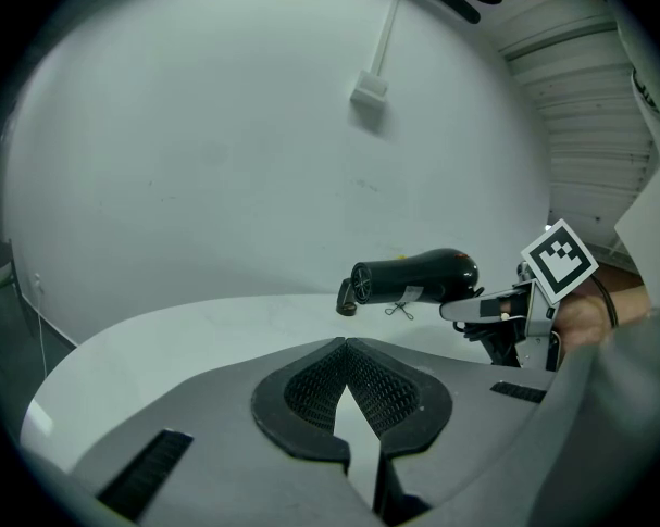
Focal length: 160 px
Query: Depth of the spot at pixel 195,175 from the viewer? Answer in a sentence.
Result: The z-distance from the camera to the spot at pixel 195,175 is 11.8 inches.
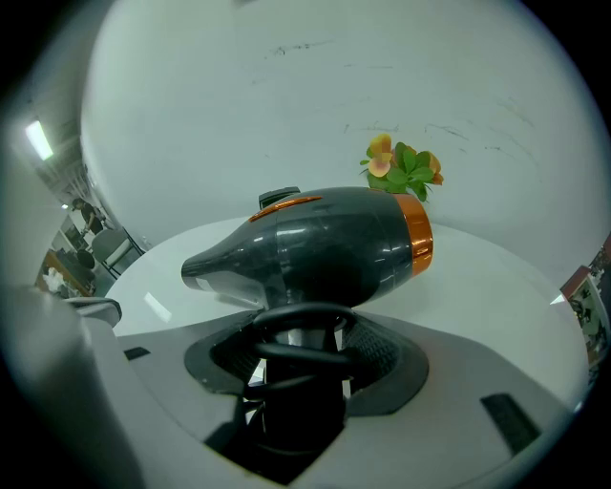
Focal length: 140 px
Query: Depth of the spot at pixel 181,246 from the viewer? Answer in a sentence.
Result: The z-distance from the camera to the spot at pixel 181,246 is 11.0 inches.
